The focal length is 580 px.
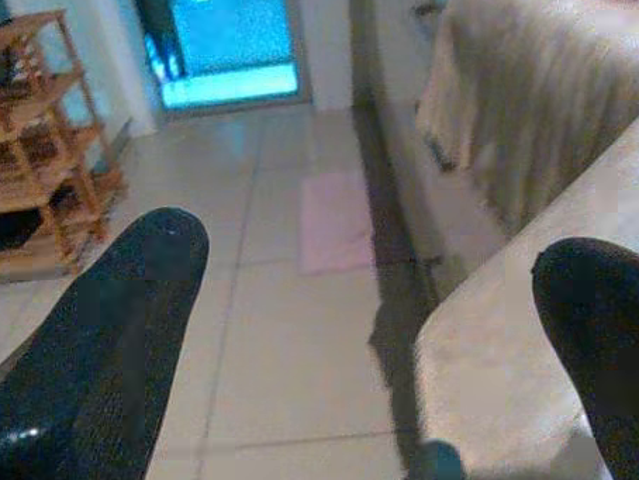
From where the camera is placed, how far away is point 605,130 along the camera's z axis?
228 millimetres

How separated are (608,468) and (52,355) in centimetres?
7.7

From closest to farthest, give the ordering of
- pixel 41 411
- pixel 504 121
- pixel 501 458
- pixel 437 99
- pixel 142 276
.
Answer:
pixel 41 411 → pixel 142 276 → pixel 501 458 → pixel 504 121 → pixel 437 99

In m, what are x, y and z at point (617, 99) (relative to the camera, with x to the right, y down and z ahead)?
(0.117, -0.056, 0.223)

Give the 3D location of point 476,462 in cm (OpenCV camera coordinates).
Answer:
(5.7, 8.1, 21.4)

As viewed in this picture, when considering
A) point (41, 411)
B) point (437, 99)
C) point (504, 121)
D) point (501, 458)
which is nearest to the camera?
point (41, 411)

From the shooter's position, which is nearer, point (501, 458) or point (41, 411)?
point (41, 411)

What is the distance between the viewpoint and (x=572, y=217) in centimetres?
20.9

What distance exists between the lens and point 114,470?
68 millimetres

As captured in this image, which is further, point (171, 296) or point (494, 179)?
point (494, 179)

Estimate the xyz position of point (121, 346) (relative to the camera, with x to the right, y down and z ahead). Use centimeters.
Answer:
(-2.2, 1.2, 6.7)

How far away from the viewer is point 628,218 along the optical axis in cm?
20.0

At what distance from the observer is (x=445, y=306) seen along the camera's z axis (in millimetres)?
252

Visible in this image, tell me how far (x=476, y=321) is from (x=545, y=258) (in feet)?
0.445

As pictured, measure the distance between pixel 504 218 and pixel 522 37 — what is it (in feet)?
0.347

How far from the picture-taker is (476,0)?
16.02 inches

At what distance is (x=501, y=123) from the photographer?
1.146 feet

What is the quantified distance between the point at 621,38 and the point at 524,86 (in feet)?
0.237

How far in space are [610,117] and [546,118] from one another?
60 millimetres

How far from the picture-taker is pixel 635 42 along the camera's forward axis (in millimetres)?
234

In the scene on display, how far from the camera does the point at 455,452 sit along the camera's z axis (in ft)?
0.721

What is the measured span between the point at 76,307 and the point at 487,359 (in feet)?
0.600
